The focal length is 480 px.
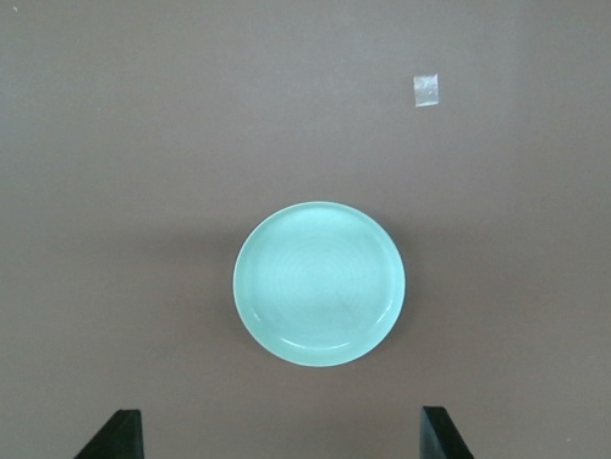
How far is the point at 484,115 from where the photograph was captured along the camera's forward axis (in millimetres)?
485

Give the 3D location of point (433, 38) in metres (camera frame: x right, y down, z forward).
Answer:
(0.128, -0.190, 0.473)

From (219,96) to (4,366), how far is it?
0.403 metres

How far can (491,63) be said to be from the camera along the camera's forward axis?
0.475m

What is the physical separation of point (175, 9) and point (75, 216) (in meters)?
0.241

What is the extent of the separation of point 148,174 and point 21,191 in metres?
0.142

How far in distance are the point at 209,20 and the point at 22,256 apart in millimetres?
328

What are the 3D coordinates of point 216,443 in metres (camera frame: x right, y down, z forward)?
(-0.106, 0.257, 0.562)

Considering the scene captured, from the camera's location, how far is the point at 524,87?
0.478 m

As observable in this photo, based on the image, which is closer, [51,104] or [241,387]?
[51,104]

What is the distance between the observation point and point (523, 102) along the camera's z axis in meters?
0.481

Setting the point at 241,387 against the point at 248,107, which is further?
the point at 241,387

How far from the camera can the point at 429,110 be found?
0.485 meters

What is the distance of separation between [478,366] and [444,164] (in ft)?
0.766

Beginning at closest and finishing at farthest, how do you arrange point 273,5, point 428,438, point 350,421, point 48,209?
point 428,438, point 273,5, point 48,209, point 350,421

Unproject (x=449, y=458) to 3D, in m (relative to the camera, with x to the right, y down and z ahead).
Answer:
(0.036, 0.057, 0.116)

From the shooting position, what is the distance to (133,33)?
48.1 centimetres

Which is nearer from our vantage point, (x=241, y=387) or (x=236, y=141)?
(x=236, y=141)

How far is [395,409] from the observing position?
547mm

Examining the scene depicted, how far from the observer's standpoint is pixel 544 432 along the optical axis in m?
0.546

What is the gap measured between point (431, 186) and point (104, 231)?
0.357 m

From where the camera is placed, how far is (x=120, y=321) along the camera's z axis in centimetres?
53.7

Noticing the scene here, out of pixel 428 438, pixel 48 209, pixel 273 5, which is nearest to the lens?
pixel 428 438
